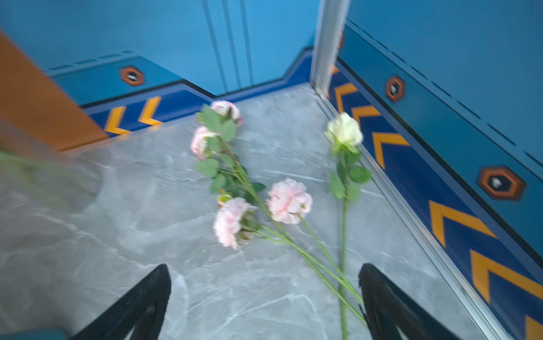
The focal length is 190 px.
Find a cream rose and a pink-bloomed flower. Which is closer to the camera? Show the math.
Cream rose: pixel (342, 132), depth ≈ 38.4 cm
Pink-bloomed flower: pixel (289, 202), depth ≈ 31.0 cm
Comparison: 31.0 < 38.4
Closer: pink-bloomed flower
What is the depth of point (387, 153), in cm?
41.1
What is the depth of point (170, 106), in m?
0.491
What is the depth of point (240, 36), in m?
0.423
